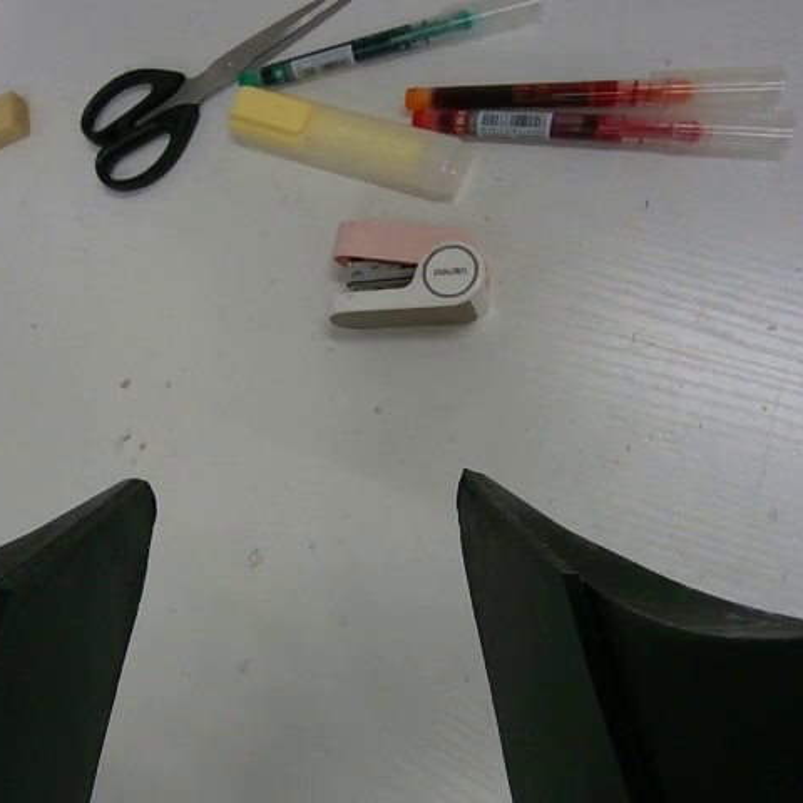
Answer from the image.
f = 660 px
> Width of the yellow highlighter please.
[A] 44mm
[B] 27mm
B
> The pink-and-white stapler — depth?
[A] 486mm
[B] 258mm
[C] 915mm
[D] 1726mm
B
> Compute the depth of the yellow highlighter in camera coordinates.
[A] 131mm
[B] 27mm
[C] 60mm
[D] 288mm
D
